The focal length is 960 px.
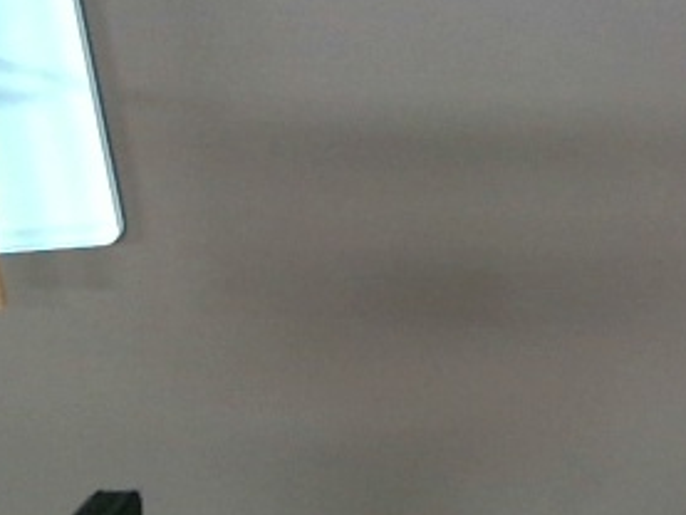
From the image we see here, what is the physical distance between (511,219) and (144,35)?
0.240 m

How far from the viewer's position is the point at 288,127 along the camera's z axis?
575 mm

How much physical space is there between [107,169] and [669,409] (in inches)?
14.82

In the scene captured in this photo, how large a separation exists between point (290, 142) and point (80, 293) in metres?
0.170

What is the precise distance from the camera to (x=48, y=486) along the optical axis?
694 millimetres

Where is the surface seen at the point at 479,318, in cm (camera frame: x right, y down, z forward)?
(8.5, 3.7, 59.6)

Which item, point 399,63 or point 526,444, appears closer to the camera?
point 399,63

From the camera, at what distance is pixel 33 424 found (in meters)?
0.679

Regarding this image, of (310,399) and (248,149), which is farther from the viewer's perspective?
(310,399)

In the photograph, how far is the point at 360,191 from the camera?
1.906 ft

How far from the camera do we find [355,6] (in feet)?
1.778

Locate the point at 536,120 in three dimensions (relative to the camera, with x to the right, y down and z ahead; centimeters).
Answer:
(11.2, -8.0, 54.6)

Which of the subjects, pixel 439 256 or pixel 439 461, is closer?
pixel 439 256

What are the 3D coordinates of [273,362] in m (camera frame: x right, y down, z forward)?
(-0.042, 0.065, 0.632)

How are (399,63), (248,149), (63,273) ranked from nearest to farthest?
(399,63) → (248,149) → (63,273)

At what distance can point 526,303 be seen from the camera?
587mm

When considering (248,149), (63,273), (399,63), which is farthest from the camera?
(63,273)

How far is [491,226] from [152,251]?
210 mm

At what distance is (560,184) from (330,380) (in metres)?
0.194

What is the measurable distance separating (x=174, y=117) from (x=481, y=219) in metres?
0.192

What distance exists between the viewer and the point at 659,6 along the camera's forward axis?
51.0cm

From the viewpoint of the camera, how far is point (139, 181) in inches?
23.79

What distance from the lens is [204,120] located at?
0.583 m
